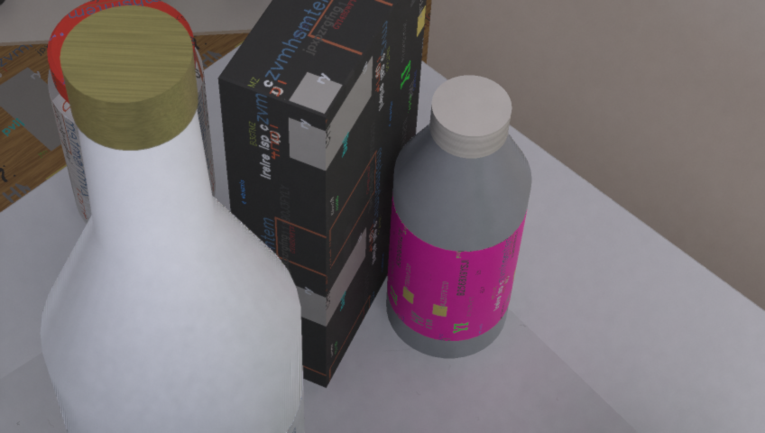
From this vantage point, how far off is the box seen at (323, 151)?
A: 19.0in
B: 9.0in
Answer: A: 19.0in
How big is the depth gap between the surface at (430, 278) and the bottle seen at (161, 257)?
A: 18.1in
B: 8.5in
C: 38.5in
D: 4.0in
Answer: B: 8.5in
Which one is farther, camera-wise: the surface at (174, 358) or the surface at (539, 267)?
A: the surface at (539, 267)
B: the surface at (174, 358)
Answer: A: the surface at (539, 267)
